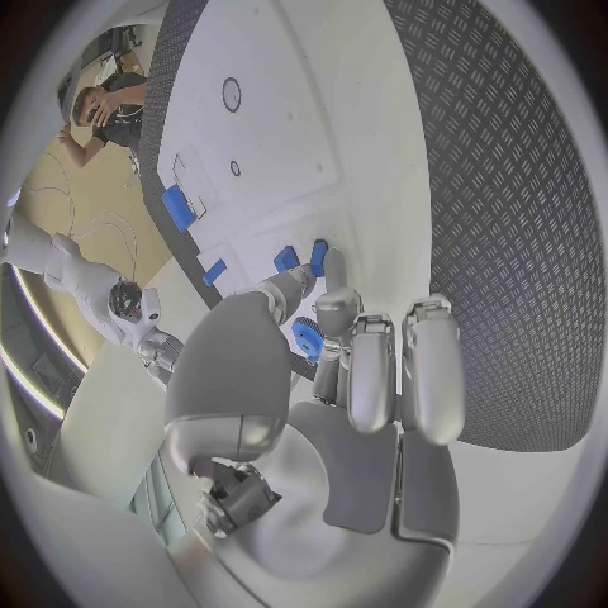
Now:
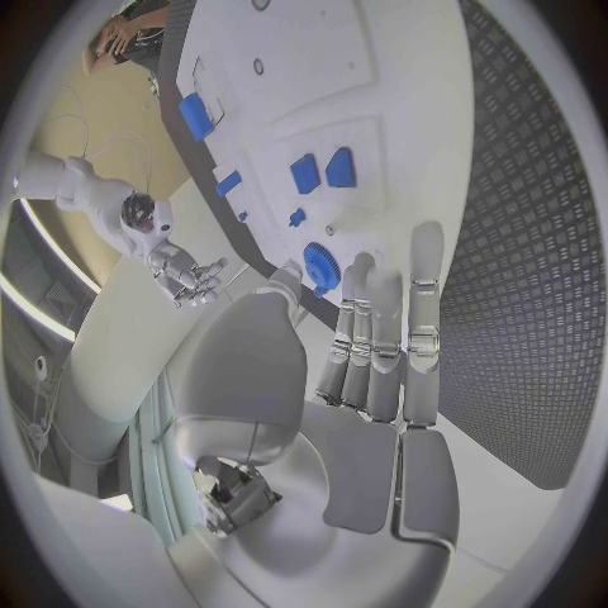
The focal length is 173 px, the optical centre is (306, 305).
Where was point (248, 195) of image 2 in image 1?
[235, 281]
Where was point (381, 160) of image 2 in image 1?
[353, 245]
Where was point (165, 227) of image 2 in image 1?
[153, 316]
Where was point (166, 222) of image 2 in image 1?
[154, 311]
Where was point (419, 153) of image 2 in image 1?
[385, 233]
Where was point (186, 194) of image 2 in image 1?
[170, 274]
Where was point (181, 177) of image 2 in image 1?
[165, 258]
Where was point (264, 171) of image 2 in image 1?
[248, 261]
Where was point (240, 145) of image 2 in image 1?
[223, 236]
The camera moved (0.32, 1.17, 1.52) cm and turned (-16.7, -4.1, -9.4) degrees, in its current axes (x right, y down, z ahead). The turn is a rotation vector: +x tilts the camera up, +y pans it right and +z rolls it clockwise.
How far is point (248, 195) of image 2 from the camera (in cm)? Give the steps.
In image 1: (235, 281)
Lens distortion: too large to triangulate
Estimated depth: about 23.4 cm
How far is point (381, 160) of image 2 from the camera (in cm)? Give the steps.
In image 1: (353, 245)
Lens distortion: too large to triangulate
Estimated depth: about 8.6 cm
